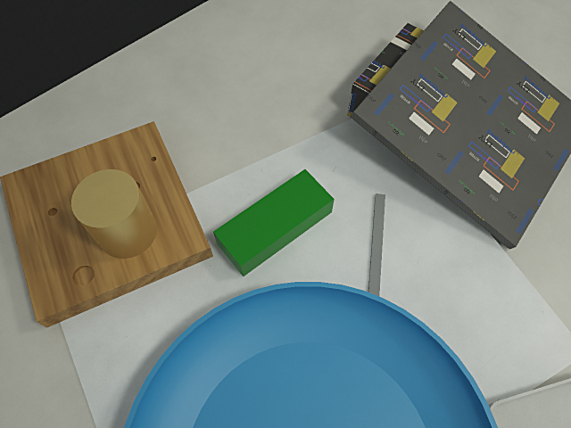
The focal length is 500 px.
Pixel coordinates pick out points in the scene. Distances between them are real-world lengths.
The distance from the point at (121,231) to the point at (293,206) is 5 in.
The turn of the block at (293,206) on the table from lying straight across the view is 38 degrees.
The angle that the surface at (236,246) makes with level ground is 0 degrees.
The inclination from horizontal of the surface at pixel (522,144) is 16 degrees.
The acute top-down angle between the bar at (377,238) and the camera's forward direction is 8 degrees.
